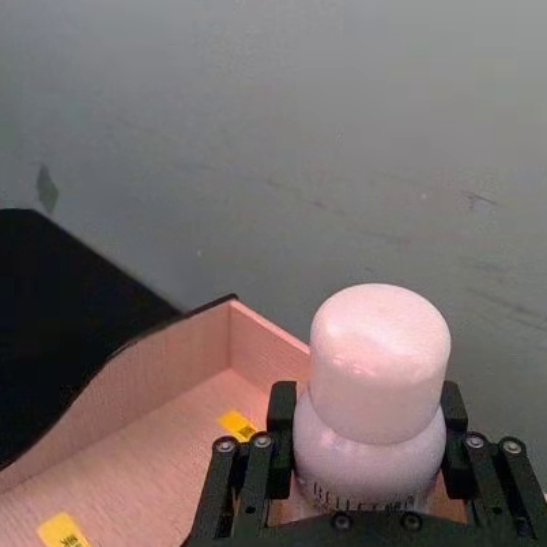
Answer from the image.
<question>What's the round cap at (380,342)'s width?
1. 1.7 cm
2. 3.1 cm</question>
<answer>2. 3.1 cm</answer>
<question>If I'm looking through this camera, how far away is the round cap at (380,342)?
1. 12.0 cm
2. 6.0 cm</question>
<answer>1. 12.0 cm</answer>
